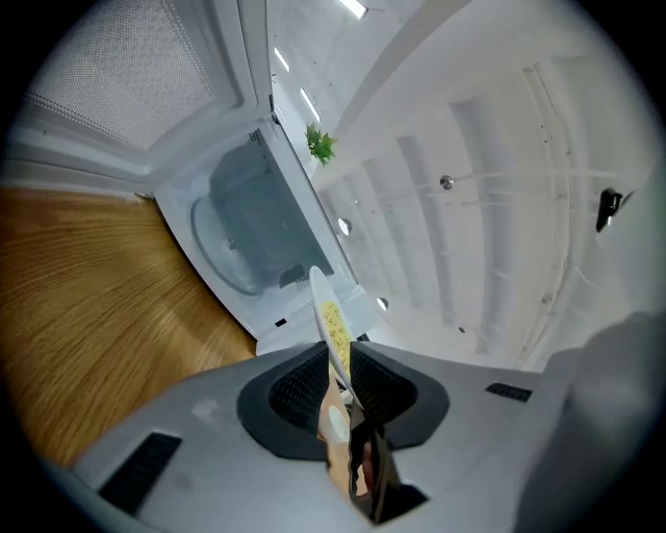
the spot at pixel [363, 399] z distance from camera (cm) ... 9.3
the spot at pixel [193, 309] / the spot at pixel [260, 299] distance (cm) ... 13.6
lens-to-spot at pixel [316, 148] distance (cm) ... 28.1
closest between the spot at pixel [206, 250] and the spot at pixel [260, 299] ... spot at pixel [206, 250]
